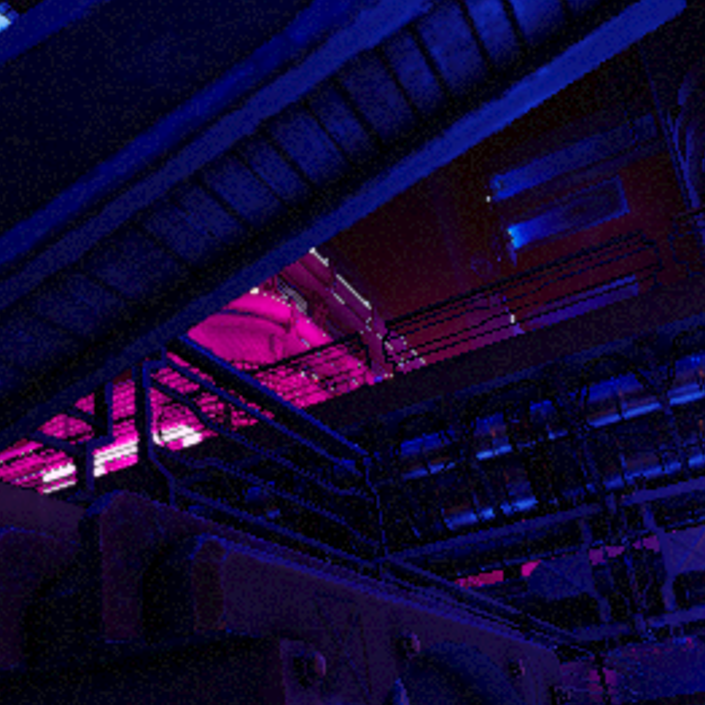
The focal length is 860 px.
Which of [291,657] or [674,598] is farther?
[674,598]

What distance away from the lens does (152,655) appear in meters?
2.35

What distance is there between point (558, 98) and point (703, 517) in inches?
2813

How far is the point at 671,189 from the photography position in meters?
66.4

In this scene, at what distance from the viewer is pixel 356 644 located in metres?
2.85

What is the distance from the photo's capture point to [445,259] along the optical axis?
68.9 metres

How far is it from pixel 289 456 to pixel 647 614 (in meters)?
7.32

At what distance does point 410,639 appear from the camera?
3.16m

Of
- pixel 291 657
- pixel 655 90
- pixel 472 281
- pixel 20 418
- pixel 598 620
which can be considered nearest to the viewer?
pixel 20 418

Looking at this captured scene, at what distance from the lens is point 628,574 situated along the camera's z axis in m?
15.1

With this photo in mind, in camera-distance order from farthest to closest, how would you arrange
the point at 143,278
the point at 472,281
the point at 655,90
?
the point at 472,281
the point at 655,90
the point at 143,278

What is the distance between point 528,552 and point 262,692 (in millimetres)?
14672

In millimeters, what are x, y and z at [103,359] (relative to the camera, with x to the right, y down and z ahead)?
(-219, 11, 753)

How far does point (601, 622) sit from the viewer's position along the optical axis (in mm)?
15291

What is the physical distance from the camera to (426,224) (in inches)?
2733

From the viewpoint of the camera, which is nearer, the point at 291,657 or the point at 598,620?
the point at 291,657

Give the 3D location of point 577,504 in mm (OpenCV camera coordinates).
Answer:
(4095, 2879, 15684)

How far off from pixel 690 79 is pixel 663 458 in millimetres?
49023

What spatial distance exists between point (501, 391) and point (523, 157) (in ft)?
199

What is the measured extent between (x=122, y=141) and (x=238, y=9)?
0.17m

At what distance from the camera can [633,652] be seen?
4077 cm

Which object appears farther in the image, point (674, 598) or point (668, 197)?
point (668, 197)

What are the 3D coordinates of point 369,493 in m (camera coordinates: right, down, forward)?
(0.13, 1.13, 6.56)
